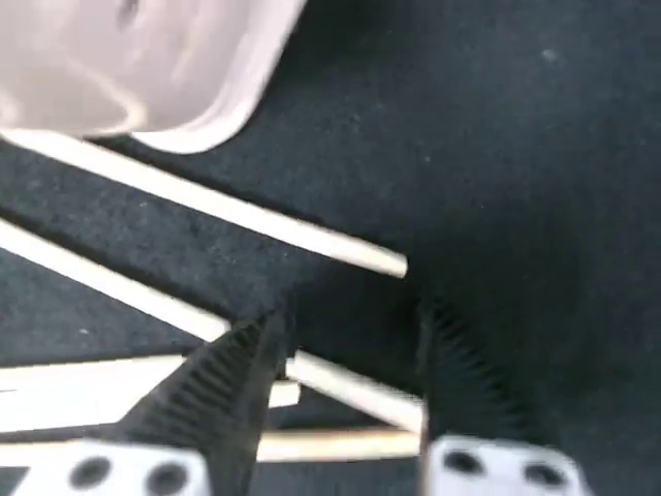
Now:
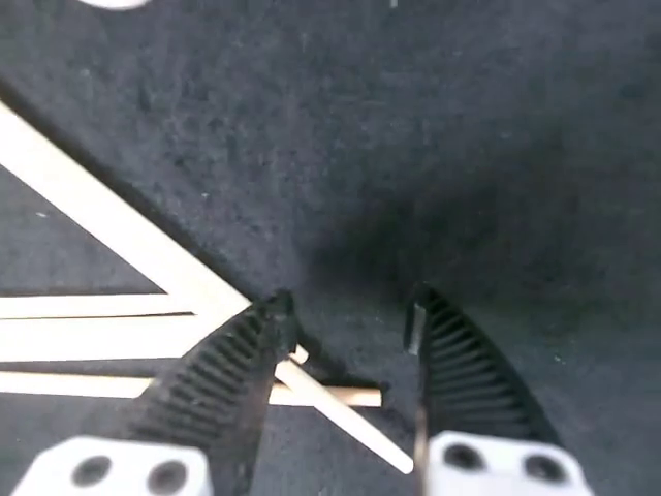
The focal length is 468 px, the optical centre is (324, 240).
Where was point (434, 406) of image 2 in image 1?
on the gripper
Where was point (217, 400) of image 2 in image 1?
on the gripper
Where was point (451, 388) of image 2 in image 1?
on the gripper
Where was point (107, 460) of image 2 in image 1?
on the gripper
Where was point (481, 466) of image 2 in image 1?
on the gripper
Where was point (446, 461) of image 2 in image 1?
on the gripper
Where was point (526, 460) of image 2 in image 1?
on the gripper
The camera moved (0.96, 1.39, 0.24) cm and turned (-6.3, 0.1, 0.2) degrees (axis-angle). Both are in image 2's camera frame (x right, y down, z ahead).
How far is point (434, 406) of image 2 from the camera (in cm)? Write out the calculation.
In image 1: it moves with the camera, so can't triangulate
Depth by eye ≈ 8.9 cm
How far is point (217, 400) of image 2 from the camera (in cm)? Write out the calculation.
In image 1: it moves with the camera, so can't triangulate
Depth by eye ≈ 9.2 cm
